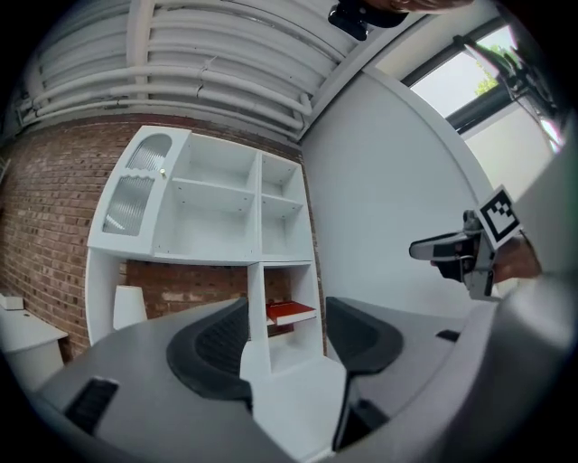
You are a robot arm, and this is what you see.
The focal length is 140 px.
Input: Find the depth of the spot at (275, 355).
A. 0.561 metres
B. 0.067 metres
C. 0.276 metres
D. 0.136 metres
Output: A.
Input: In terms of distance to the camera, which is greater: the spot at (245, 336) or the spot at (335, 125)?
A. the spot at (245, 336)
B. the spot at (335, 125)
Output: B.
Input: In the actual world, the spot at (251, 236) is how far from the spot at (335, 125)?
A. 0.600 metres
B. 0.870 metres
C. 1.262 metres
D. 0.414 metres
Output: C.
